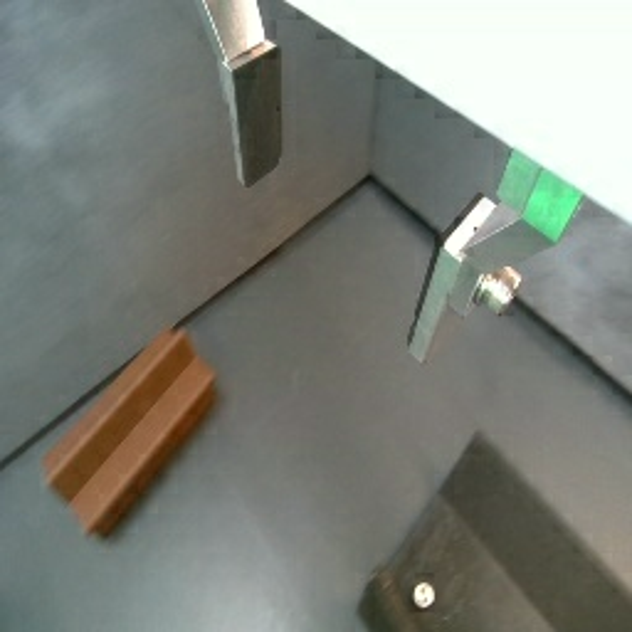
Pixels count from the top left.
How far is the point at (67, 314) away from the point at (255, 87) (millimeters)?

220 mm

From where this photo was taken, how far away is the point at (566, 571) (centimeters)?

21.1 cm

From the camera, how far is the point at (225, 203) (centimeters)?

33.1 cm

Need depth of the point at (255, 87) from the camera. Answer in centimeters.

13.9 cm

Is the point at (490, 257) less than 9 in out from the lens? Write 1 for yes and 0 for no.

1

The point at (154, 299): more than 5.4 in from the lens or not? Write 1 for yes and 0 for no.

1

